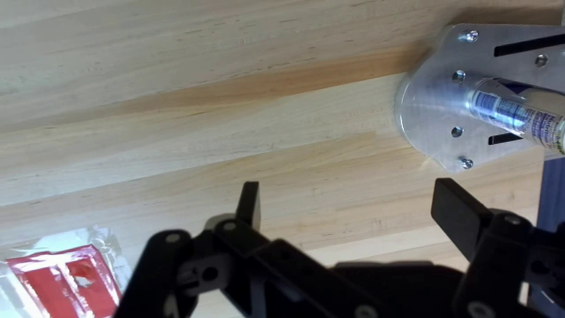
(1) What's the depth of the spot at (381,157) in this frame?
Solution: 43.8 centimetres
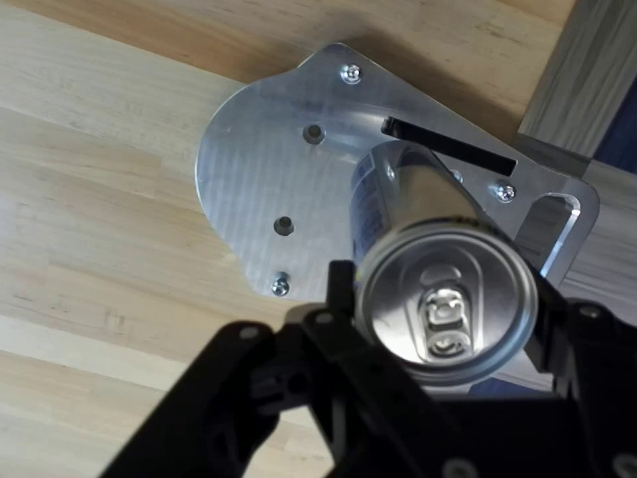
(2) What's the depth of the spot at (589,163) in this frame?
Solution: 106.9 centimetres
